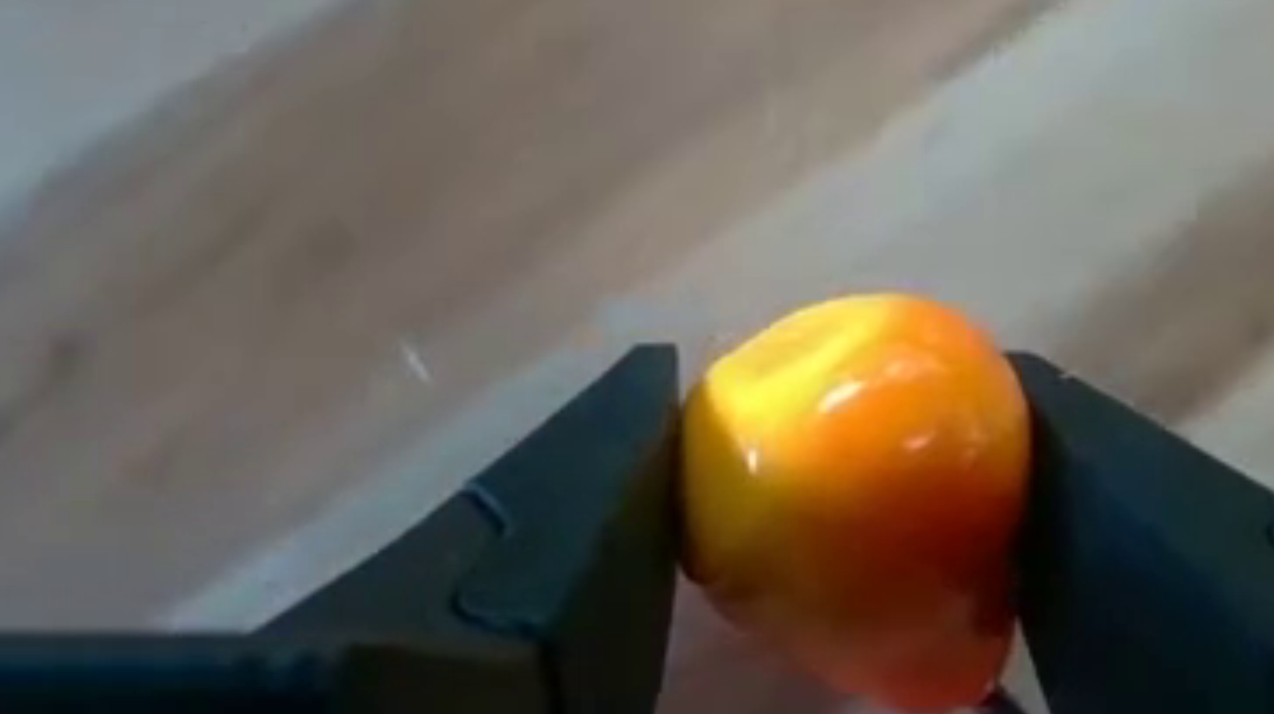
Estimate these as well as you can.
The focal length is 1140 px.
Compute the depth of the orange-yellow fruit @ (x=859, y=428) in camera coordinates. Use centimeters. Roughly 8.1 cm.
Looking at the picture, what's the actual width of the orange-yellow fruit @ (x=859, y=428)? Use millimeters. 25 mm, roughly.
